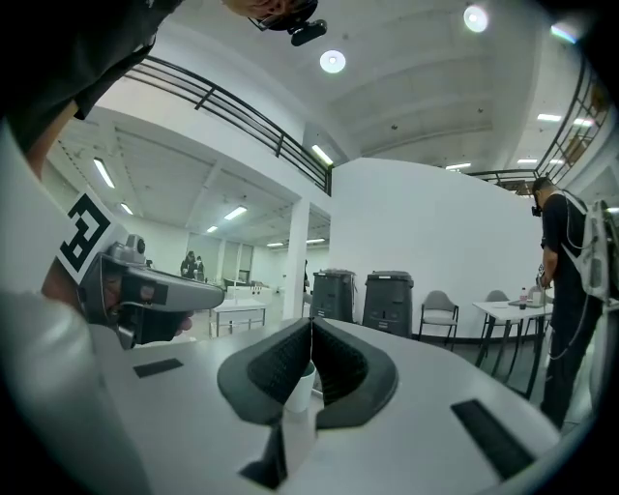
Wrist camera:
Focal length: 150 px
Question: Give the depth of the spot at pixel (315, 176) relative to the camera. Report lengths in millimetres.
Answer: 3249 mm

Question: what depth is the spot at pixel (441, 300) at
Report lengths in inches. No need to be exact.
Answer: 62 in

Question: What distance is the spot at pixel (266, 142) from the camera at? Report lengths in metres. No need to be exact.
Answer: 2.18 m

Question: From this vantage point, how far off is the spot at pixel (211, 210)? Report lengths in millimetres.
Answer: 3567 mm

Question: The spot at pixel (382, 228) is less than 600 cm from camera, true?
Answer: Yes

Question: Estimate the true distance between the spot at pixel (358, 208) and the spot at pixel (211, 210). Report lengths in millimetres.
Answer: 3797 mm

